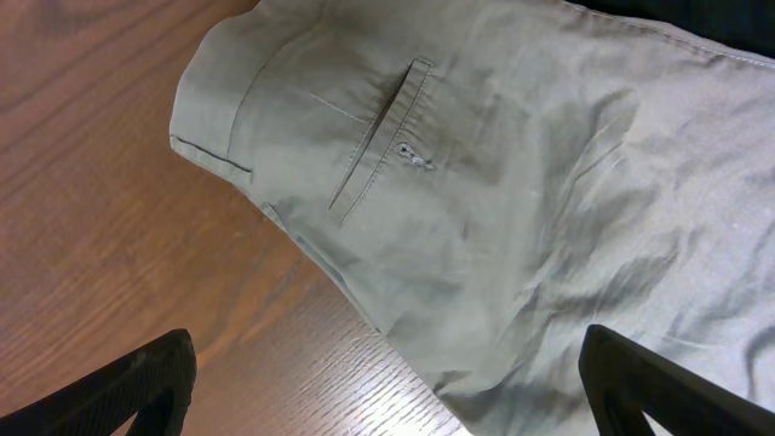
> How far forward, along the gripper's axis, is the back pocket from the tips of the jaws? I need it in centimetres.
14.7 cm
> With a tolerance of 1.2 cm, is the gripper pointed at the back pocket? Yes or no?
no
